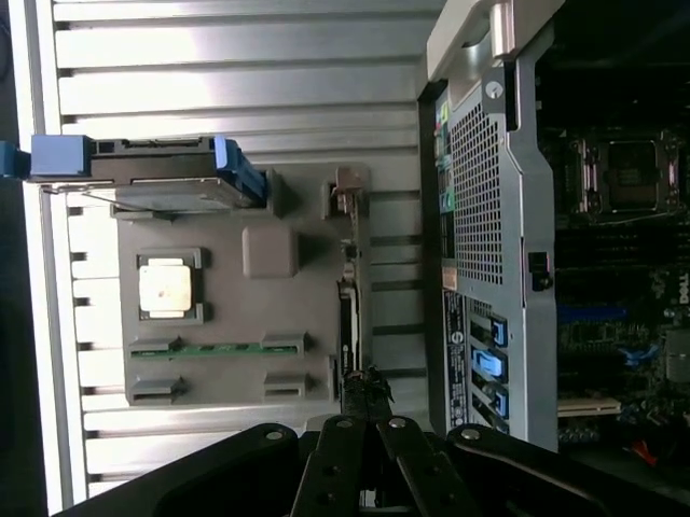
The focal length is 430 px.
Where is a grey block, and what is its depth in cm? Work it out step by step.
Location: (270, 242)
Edge pixels: (268, 223), (271, 277)
Apparent size = sqrt((271 - 268)^2 + (277 - 223)^2) = 54 px
Physical size ≈ 2.9 cm
Depth = focal length * physical size / apparent size = 430 * 2.9 / 54 = 23.1 cm
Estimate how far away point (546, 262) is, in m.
0.211
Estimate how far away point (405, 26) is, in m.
0.370
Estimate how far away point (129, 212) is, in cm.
32.6
